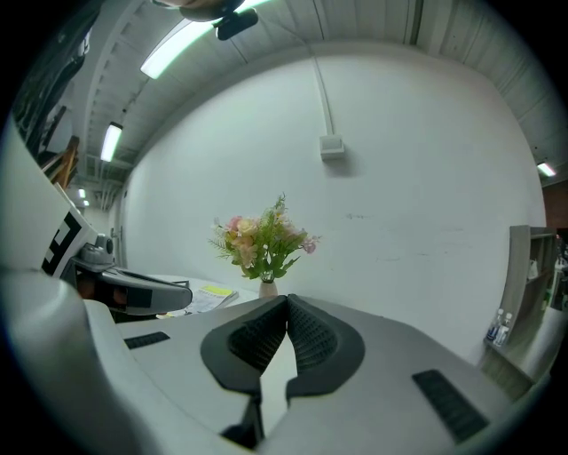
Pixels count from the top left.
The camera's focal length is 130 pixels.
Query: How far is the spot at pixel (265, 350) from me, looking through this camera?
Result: Roughly 73 millimetres.
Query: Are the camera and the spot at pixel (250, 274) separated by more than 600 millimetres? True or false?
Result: False.
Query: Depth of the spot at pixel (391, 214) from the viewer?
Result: Roughly 399 millimetres.
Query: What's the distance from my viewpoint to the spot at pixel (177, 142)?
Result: Roughly 944 millimetres.
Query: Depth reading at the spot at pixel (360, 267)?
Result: Roughly 426 millimetres.
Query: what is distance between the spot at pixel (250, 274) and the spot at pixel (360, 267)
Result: Roughly 367 millimetres.
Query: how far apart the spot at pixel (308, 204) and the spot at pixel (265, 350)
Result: Roughly 472 millimetres.
